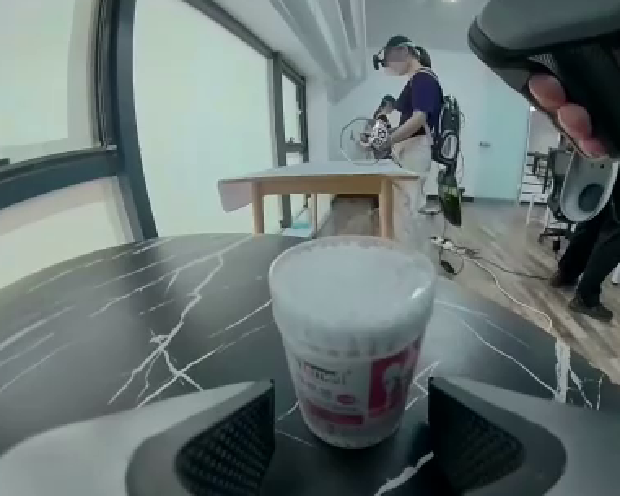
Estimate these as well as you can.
### Between the point at (275, 444) and the point at (402, 155), what's the distance?
a. 157 centimetres
b. 18 centimetres
c. 38 centimetres
d. 77 centimetres
a. 157 centimetres

### which is nearer, the point at (275, 444) or the point at (456, 64)
a. the point at (456, 64)
b. the point at (275, 444)
b. the point at (275, 444)

### How much distance separates the camera from the point at (150, 291)?
a. 42 centimetres
b. 23 centimetres
b. 23 centimetres

